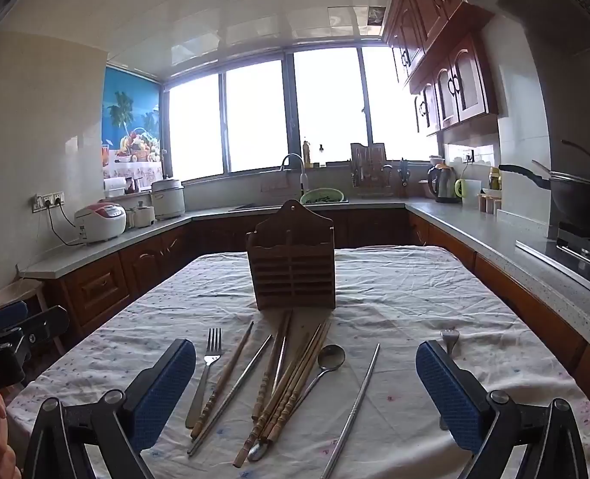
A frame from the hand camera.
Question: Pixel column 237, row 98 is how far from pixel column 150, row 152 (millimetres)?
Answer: Around 964 millimetres.

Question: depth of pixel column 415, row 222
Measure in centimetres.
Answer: It's 125.5 centimetres away.

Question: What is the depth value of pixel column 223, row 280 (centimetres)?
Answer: Somewhere near 60.4 centimetres.

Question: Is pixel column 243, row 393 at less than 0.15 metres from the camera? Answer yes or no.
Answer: no

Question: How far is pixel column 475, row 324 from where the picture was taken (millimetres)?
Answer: It's roughly 315 millimetres from the lens.

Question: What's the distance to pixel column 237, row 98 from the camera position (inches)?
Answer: Roughly 87.5 inches from the viewpoint.

